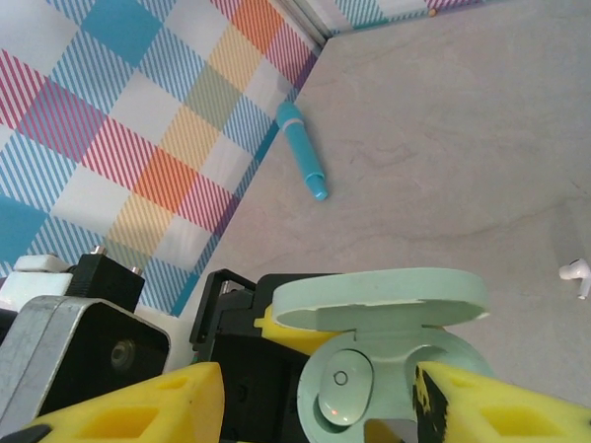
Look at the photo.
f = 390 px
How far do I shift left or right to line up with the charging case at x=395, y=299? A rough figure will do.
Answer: Right: 2 centimetres.
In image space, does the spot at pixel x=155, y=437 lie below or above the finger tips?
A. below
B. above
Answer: A.
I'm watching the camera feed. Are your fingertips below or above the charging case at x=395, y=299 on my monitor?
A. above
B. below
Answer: B.
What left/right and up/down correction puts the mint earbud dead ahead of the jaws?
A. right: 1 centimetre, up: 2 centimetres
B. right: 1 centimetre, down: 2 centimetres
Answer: B.
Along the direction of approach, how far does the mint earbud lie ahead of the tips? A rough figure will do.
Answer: 1 centimetre.
